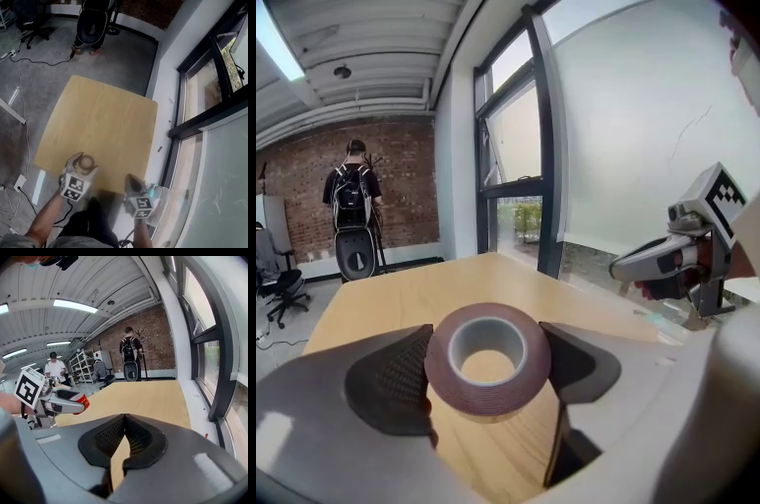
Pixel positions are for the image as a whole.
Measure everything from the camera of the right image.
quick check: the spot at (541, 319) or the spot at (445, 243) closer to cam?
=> the spot at (541, 319)
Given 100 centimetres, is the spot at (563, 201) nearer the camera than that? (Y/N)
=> Y
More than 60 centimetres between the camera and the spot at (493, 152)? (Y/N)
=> Y
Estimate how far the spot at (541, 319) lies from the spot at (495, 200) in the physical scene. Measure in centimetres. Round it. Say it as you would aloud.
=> one hundred forty-seven centimetres
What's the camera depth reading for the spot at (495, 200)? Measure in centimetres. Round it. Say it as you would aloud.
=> one hundred fifty-six centimetres
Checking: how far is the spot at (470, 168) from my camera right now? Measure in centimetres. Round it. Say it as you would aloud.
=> one hundred thirty-five centimetres
